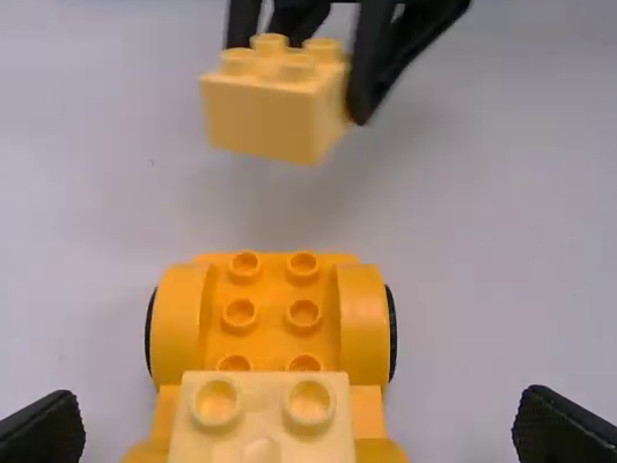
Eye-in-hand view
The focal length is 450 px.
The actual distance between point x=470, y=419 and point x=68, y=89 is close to 9.6 inches.
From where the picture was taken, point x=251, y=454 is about 2.9 inches away.
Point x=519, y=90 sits 9.9 inches from the camera.
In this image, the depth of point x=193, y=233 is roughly 6.6 inches.
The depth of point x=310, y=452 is 3.0 inches.
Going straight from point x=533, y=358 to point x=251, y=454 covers 3.8 inches.
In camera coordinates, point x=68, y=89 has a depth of 9.5 inches.
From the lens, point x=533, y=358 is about 5.3 inches away.
